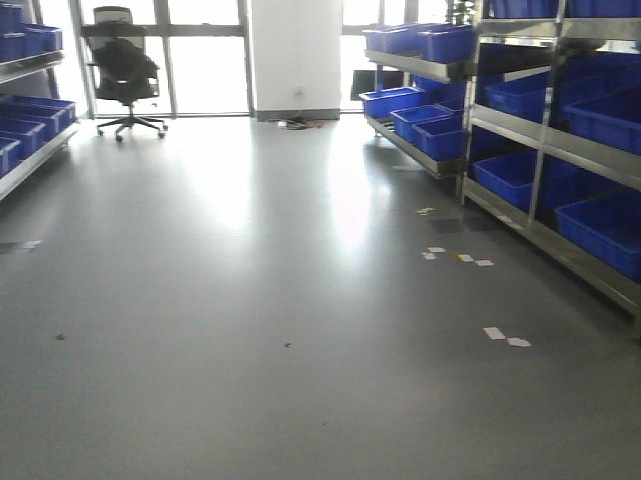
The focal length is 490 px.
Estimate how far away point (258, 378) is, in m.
1.47
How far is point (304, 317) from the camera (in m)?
1.78
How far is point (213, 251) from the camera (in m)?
2.33
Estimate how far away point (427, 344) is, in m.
1.62
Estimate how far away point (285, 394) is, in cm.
141.7
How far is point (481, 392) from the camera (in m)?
1.41
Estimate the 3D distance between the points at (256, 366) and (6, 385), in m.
0.74
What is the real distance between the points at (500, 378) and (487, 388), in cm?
6.3
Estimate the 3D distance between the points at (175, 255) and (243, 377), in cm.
93.5
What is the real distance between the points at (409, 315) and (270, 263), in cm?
65.2
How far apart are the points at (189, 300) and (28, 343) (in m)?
0.54
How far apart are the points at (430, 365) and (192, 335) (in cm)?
79.1
